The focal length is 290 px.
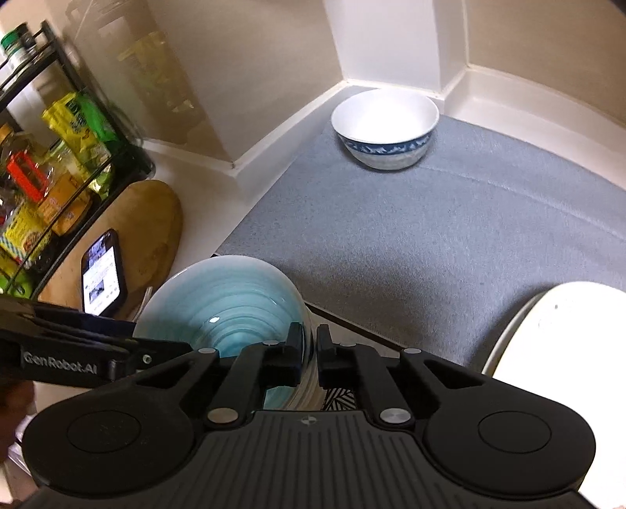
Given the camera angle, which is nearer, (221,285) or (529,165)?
(221,285)

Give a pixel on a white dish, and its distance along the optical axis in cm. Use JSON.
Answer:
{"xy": [560, 333], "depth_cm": 14.0}

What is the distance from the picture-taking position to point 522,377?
13.8 cm

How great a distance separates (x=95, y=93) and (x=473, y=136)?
0.59m

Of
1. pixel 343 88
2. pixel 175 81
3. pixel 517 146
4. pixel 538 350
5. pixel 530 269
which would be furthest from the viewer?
pixel 343 88

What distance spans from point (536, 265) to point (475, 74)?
0.32 metres

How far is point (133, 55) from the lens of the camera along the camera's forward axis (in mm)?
232

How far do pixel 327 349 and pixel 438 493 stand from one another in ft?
0.23

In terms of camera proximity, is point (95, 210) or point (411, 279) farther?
point (95, 210)

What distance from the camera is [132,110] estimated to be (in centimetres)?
38.7

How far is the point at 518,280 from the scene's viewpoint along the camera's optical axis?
20.2cm

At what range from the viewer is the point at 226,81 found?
0.25 m

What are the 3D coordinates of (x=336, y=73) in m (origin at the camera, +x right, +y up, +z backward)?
(0.033, 0.268, -0.348)

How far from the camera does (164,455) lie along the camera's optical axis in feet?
0.13

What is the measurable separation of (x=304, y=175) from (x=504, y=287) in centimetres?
24.2

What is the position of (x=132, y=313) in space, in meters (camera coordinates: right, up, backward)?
(-0.215, -0.058, -0.299)

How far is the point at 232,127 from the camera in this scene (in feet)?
0.92

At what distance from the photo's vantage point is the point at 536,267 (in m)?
0.20

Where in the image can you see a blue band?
[387, 148]
